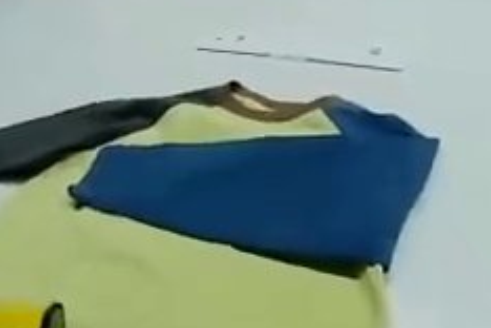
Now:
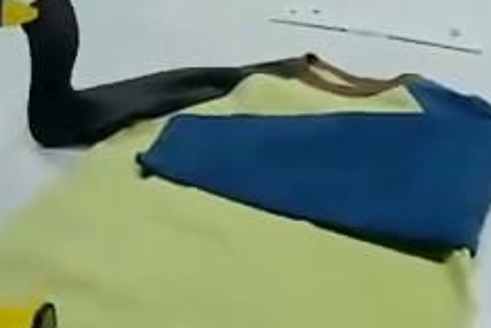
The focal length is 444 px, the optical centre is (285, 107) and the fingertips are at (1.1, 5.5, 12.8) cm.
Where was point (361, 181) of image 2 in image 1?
[279, 204]
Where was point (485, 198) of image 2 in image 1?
[400, 215]
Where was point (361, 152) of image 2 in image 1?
[280, 176]
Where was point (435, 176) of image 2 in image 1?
[351, 196]
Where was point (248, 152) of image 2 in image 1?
[173, 180]
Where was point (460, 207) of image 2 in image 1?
[375, 224]
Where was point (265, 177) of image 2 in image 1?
[188, 204]
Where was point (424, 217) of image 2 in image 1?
[340, 236]
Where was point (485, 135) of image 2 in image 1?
[401, 153]
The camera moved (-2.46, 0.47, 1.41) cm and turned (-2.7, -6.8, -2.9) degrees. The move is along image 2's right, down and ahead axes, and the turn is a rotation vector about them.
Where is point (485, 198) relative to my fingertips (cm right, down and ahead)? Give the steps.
Same point in image 1: (400, 215)
Lens distortion: too large to triangulate
Depth ~ 28.4 cm
Right of the camera ~ 14.0 cm
Down from the camera ~ 6.3 cm
Offset = (right, down, depth) - fingertips = (14.0, 6.3, 28.4) - (1.1, 5.5, 12.8) = (12.9, 0.8, 15.6) cm
If I closed now, would that point be between the fingertips? no
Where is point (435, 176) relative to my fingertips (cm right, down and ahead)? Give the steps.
Same point in image 1: (351, 196)
Lens distortion: too large to triangulate
Depth ~ 31.0 cm
Right of the camera ~ 11.0 cm
Down from the camera ~ 5.0 cm
Offset = (right, down, depth) - fingertips = (11.0, 5.0, 31.0) - (1.1, 5.5, 12.8) = (9.9, -0.5, 18.2) cm
If I closed now, would that point be between the fingertips? no
